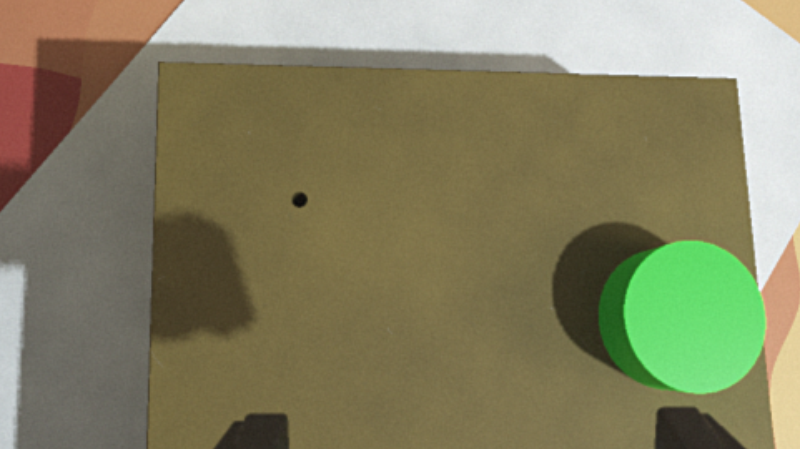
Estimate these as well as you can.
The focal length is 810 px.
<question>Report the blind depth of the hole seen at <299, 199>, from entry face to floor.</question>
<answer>0.9cm</answer>
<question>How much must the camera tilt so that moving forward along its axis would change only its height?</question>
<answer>12 degrees</answer>
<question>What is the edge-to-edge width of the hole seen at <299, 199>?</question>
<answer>0.5cm</answer>
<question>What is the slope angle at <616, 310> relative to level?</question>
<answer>90 degrees</answer>
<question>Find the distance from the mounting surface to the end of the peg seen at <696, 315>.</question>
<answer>2.0cm</answer>
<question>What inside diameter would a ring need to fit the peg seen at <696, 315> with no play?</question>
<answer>4.4cm</answer>
